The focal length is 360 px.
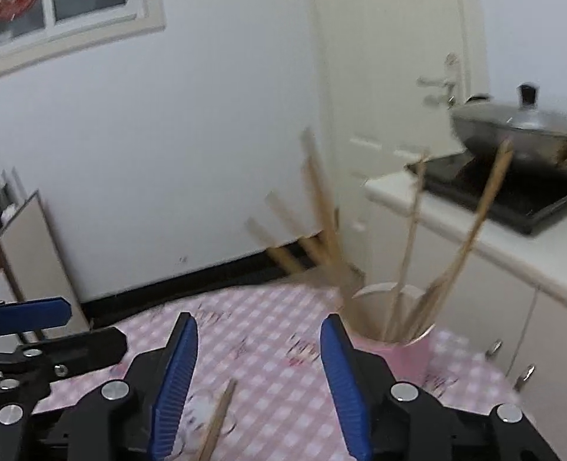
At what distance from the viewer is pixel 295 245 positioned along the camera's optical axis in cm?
194.2

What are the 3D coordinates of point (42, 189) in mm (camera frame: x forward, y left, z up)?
(1353, 1060, 184)

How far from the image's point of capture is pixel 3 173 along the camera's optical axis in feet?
4.096

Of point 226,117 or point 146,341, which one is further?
point 226,117

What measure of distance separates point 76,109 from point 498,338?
5.297 feet

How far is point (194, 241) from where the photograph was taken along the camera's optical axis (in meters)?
1.729

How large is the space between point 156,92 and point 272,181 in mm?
698

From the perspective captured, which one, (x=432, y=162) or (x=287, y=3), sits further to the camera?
(x=287, y=3)

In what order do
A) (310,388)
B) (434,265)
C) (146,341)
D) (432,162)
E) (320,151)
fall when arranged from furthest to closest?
(320,151) → (432,162) → (434,265) → (146,341) → (310,388)

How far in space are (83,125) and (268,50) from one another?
2.922 feet

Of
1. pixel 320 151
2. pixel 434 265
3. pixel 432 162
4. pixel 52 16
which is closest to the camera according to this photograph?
pixel 434 265

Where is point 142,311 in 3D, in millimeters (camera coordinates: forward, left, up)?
(1677, 694, -403)

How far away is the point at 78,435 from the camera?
57 millimetres

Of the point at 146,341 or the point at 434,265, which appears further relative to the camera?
the point at 434,265

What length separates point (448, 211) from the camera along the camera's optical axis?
53.9 cm

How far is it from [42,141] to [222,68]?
861 mm

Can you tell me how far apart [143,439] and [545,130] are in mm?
575

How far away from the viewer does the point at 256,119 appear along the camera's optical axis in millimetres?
1627

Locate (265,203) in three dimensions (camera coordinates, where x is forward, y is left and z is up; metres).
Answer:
(1.798, 0.090, 0.134)

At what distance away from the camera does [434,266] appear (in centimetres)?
54.8

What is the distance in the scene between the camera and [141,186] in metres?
1.537

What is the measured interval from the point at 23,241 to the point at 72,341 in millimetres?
1184

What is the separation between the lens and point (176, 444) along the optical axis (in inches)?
11.44
